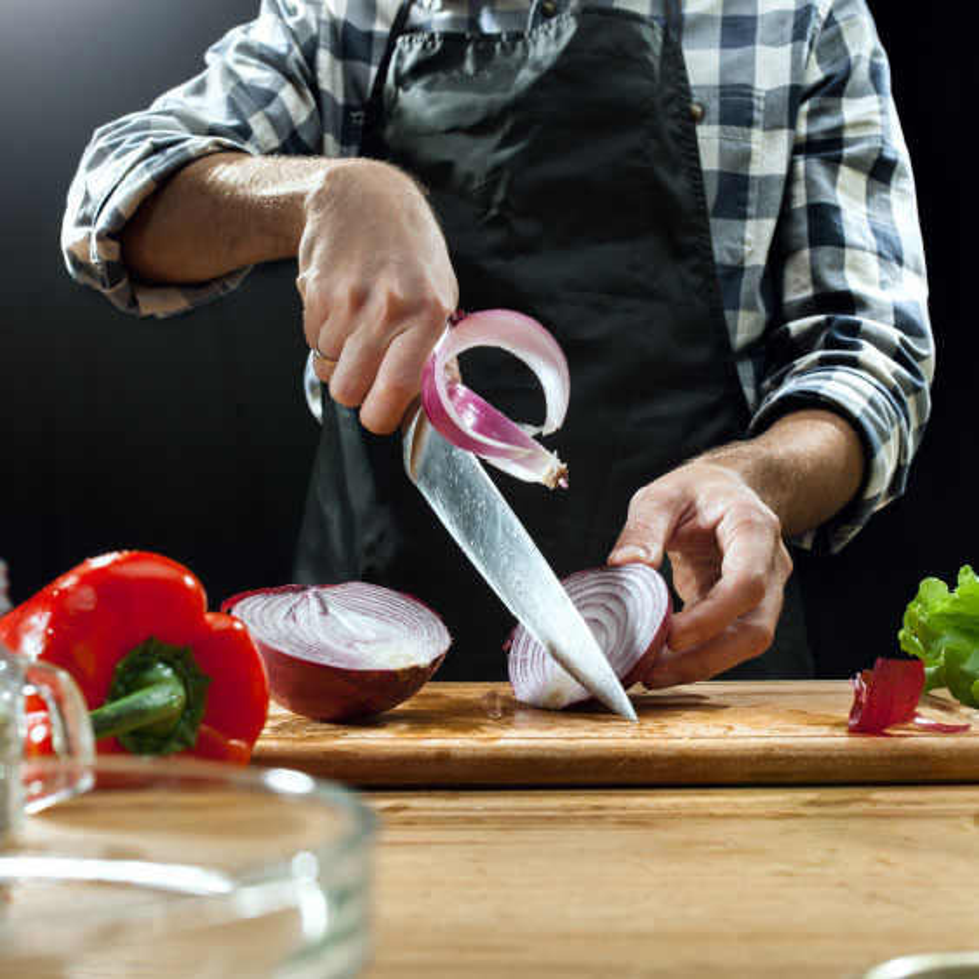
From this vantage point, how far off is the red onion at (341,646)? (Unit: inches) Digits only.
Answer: 28.4
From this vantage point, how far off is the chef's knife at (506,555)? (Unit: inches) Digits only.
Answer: 29.6
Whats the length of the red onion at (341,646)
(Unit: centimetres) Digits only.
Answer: 8.7
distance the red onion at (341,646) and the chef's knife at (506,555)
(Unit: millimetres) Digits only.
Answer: 78
